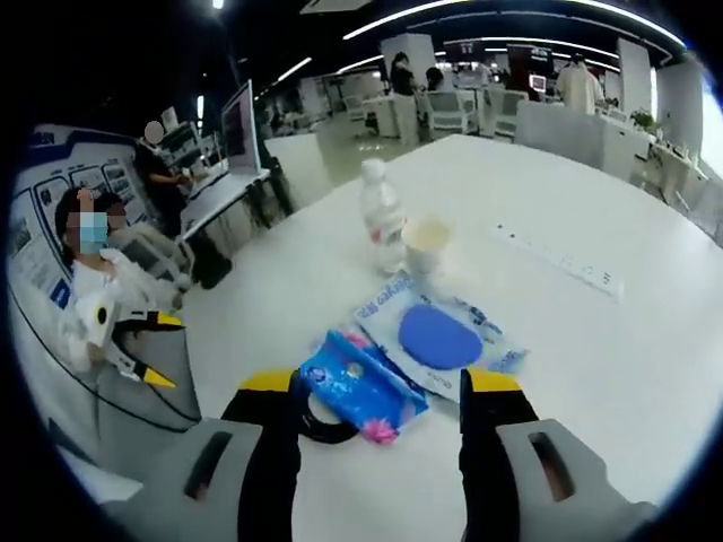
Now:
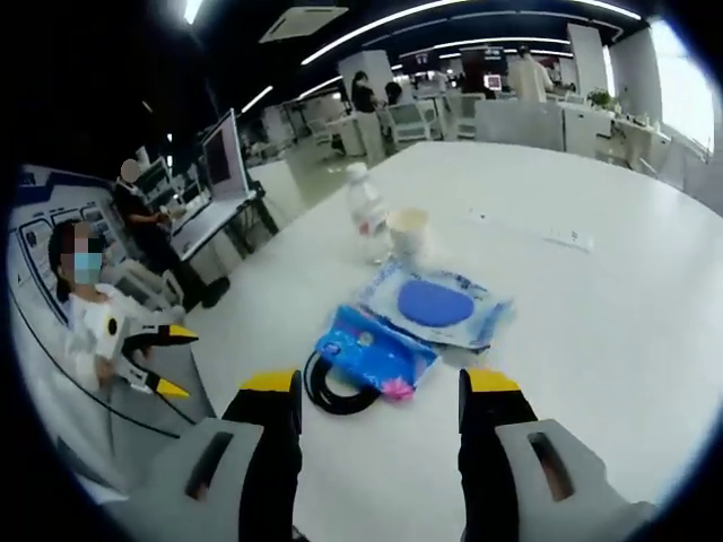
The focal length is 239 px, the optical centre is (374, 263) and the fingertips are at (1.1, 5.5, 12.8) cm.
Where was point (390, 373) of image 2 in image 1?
[376, 411]
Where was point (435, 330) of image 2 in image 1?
[433, 373]
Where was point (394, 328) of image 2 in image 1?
[388, 363]
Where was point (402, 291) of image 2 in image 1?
[407, 317]
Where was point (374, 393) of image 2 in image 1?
[354, 429]
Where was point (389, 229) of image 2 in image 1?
[403, 242]
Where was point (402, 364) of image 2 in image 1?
[390, 405]
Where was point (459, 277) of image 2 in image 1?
[473, 309]
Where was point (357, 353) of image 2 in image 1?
[344, 384]
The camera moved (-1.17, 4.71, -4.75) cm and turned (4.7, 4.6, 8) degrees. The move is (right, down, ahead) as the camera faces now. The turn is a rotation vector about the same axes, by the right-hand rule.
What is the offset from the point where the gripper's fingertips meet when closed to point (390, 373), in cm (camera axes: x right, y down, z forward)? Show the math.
Match in image 1: (376, 411)
Lens distortion: too large to triangulate
Estimated depth ≈ 24.3 cm
Right of the camera ≈ 1.7 cm
Down from the camera ≈ 12.0 cm
Offset = (right, down, depth) - fingertips = (1.7, 12.0, 24.3) - (1.1, 5.5, 12.8) = (0.6, 6.5, 11.5) cm
Between the fingers? no
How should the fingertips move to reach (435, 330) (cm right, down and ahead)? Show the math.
Match in image 1: (433, 373)
Lens distortion: too large to triangulate
Estimated depth ≈ 27.2 cm
Right of the camera ≈ 7.2 cm
Down from the camera ≈ 8.0 cm
Offset = (right, down, depth) - fingertips = (7.2, 8.0, 27.2) - (1.1, 5.5, 12.8) = (6.1, 2.5, 14.4) cm
Between the fingers? no
